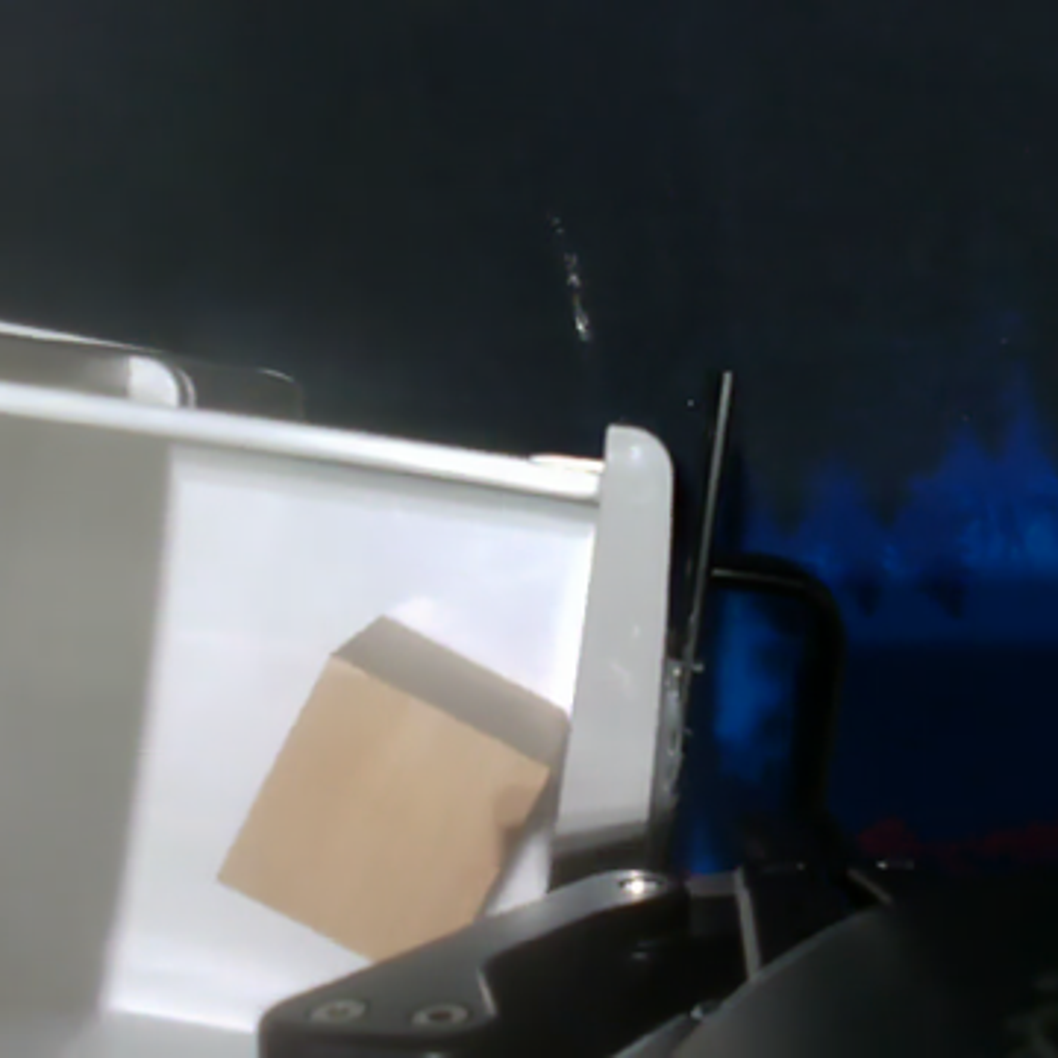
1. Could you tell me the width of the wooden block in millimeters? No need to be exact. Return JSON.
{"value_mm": 48}
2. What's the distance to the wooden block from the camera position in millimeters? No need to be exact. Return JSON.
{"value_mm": 253}
